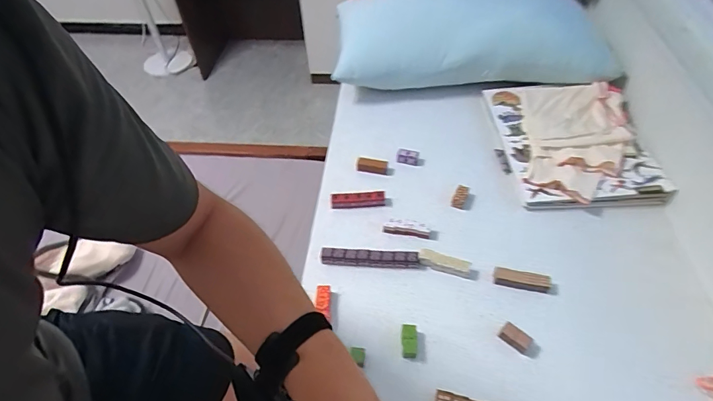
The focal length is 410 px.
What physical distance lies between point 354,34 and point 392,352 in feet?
3.222

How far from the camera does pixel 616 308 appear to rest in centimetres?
62.6

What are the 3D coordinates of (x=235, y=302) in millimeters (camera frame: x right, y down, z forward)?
(-121, 101, 403)

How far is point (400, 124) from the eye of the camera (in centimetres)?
96.3

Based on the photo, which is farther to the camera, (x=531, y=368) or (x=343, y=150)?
(x=343, y=150)

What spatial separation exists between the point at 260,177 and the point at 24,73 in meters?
1.063

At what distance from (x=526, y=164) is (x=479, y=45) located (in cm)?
50.2

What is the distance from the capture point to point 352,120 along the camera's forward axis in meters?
0.961

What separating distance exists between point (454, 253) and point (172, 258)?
0.459m

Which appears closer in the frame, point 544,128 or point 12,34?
point 12,34

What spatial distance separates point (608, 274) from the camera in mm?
659

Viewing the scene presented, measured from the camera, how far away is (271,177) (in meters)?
1.257

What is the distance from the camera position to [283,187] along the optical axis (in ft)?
4.076

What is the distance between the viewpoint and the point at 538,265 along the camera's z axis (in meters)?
0.669

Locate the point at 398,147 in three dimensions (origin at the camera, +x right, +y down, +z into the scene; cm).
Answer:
(9.1, -11.6, 88.0)

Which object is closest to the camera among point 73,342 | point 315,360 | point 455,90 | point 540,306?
point 315,360

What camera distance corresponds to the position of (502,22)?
110.5cm

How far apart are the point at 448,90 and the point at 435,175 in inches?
12.41

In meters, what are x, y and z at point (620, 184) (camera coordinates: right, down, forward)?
(0.498, -0.031, 0.764)

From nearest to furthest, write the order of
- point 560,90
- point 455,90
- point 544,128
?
point 544,128 → point 560,90 → point 455,90

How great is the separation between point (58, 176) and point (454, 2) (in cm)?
109.7

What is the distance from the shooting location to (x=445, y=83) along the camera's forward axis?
103.9cm

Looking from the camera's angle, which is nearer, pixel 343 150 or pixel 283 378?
pixel 283 378
